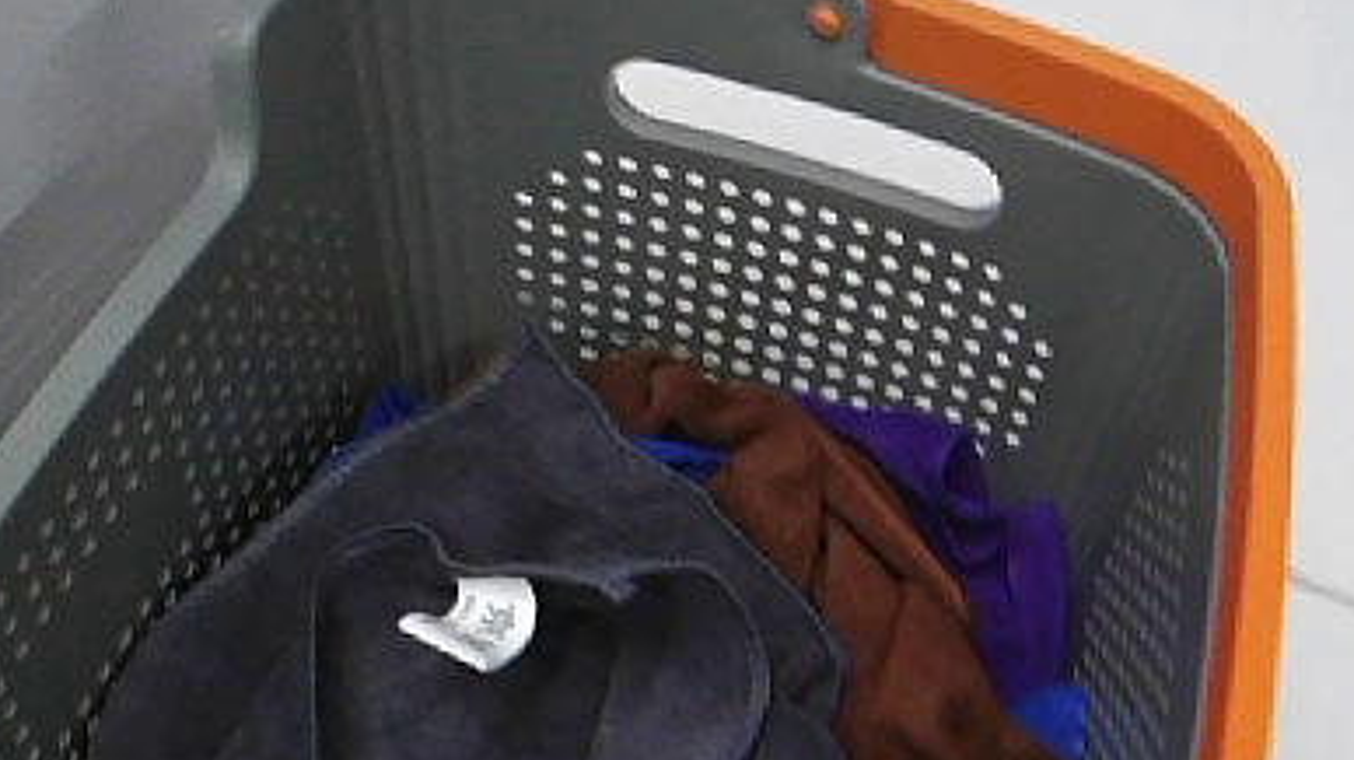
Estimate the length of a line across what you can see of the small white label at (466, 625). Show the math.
Physical size ≈ 3.3 cm
Edge pixels: (400, 625), (537, 625)
Apparent size = 537 − 400 = 137 px
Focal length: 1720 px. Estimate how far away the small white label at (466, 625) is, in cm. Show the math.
Distance from the camera = focal length × physical size ÷ apparent size = 1720 × 3.3 ÷ 137 = 41.4 cm
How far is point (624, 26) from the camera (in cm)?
47.9
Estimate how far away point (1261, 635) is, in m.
0.356
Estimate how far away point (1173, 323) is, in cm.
47.6
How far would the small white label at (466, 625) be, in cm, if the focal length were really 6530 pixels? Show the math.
Distance from the camera = focal length × physical size ÷ apparent size = 6530 × 3.3 ÷ 137 = 157.3 cm
